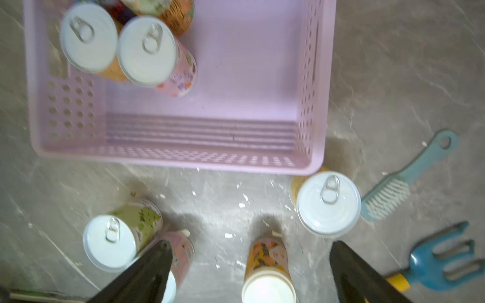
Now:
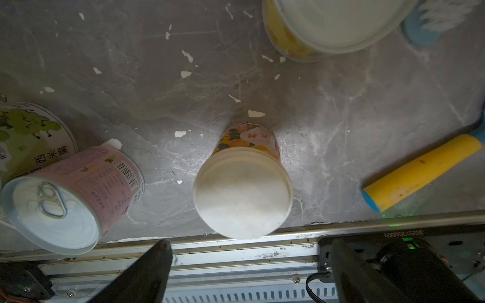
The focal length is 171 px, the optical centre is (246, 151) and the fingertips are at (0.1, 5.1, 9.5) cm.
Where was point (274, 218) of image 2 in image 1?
out of view
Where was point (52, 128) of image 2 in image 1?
[156, 219]
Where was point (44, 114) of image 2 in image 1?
[154, 209]
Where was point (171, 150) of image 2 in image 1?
[219, 245]
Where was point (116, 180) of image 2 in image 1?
[185, 261]
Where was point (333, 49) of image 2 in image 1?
[323, 234]
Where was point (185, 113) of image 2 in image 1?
[235, 224]
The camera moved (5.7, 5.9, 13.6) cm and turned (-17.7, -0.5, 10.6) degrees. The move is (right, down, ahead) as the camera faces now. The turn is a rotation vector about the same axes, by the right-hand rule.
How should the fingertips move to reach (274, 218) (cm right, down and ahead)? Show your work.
Match in image 1: out of view, so can't triangulate
Depth ≈ 11.6 cm
Right of the camera ≈ 1.9 cm
Down from the camera ≈ 4.2 cm
Offset = (right, down, depth) − fingertips = (1.9, 4.2, 11.6) − (0.1, 5.1, 9.5) = (1.8, -0.9, 2.1) cm
If I closed now, would that point be between the fingertips? no
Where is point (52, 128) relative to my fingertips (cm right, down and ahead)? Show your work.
Match in image 1: (156, 219)
Lens distortion: small
Without the rotation = (156, 219) rotated by (17.7, 0.5, -10.6) degrees = (173, 177)
Parallax in x = 173 − 52 = 121 px
Pixels from centre = 173 − 246 = -73 px
Depth = (focal length × move right − pixels from centre × move ahead) / parallax = (171 × 5.7 − (-73) × 13.6) / 121 = (974.7 − (-992.8)) / 121 = 1967.5 / 121 = 16.3 cm
Right of the camera = (x − centre x) × depth / focal length = (52 − 246) × 16.3 / 171 = -18.5 cm
Down from the camera = (y − centre y) × depth / focal length = (128 − 151) × 16.3 / 171 = -2.2 cm
Offset = (right, down, depth) − fingertips = (-18.5, -2.2, 16.3) − (0.1, 5.1, 9.5) = (-18.6, -7.3, 6.8) cm
If I closed now, would that point be between the fingertips? no
